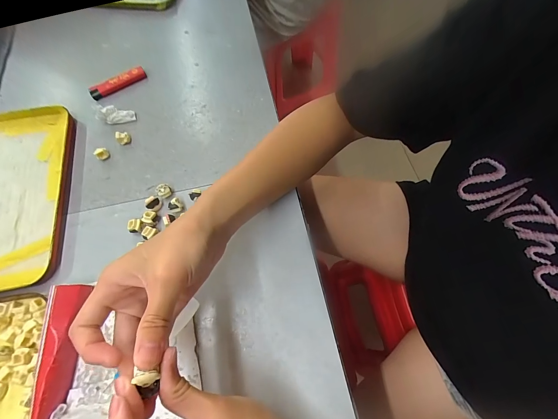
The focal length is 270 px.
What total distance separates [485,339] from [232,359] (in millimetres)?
488

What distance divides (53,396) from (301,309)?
22.6 cm

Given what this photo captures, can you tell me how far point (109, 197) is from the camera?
322 millimetres

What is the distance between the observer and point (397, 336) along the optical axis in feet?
1.861

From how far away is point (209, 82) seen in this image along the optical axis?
386mm

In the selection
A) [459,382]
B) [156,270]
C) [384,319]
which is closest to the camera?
[156,270]

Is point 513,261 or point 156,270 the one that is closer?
point 156,270

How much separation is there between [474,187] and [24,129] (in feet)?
1.767

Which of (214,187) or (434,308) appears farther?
(434,308)

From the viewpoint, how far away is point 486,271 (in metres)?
0.502

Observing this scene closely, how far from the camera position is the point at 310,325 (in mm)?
264

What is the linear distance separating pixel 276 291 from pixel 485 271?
1.465 ft

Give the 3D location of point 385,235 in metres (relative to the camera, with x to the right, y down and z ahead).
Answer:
(0.163, 0.040, 0.416)

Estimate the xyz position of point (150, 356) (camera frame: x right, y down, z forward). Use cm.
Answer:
(-7.9, 9.0, 16.6)

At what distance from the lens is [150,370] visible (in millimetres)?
163

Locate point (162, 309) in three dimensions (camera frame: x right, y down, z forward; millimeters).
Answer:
(-78, 66, 180)

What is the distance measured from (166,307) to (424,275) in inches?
19.76

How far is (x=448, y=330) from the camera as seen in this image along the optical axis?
51.3cm

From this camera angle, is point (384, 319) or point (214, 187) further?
point (384, 319)

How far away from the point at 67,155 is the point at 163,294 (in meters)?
0.271

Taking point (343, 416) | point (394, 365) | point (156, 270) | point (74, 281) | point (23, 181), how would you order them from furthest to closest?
point (394, 365) → point (23, 181) → point (74, 281) → point (343, 416) → point (156, 270)

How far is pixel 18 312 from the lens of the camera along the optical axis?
0.265 m

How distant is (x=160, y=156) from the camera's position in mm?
343
